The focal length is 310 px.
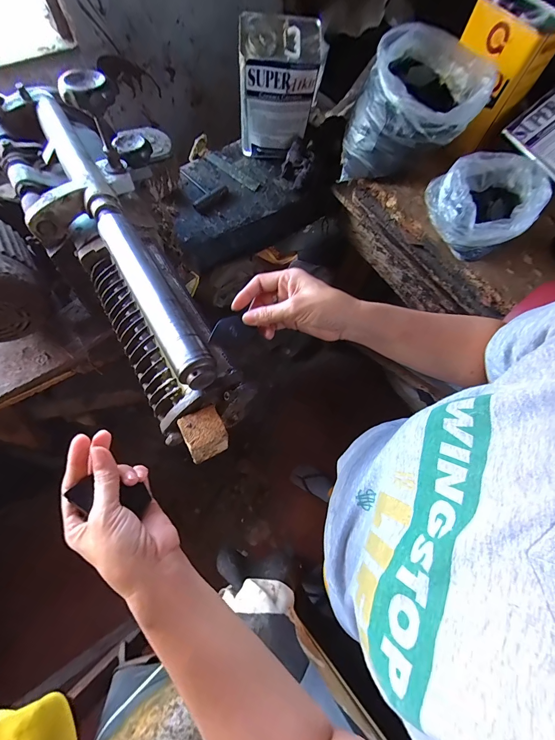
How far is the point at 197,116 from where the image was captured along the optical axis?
1.050m

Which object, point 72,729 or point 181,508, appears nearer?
point 72,729

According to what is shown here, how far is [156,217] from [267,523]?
1078 mm

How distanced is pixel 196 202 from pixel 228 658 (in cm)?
82.2

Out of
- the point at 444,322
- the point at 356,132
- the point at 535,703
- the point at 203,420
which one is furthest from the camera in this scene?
the point at 356,132

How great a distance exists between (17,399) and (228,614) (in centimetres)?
56.5

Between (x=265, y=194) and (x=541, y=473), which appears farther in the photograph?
(x=265, y=194)

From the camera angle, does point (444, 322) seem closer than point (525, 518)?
No

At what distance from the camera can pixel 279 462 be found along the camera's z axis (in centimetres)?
130.8

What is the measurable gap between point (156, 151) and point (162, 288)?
0.412m

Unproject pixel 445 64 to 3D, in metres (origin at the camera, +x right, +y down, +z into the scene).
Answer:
(0.337, -0.610, 0.620)

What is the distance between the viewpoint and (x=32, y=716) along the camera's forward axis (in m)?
0.406

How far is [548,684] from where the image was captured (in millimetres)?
137

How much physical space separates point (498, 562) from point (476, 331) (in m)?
0.270

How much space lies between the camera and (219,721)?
0.741 ft

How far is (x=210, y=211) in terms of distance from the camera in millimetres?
750

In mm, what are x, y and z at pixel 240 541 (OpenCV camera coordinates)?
(-140, 647, 1171)

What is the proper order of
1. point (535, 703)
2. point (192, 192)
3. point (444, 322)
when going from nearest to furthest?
1. point (535, 703)
2. point (444, 322)
3. point (192, 192)

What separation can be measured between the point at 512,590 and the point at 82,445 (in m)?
0.320

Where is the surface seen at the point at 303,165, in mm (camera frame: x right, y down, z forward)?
(62, -485, 737)

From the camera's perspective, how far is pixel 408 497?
10.07 inches

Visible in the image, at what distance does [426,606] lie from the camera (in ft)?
0.652

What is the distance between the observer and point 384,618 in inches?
8.58
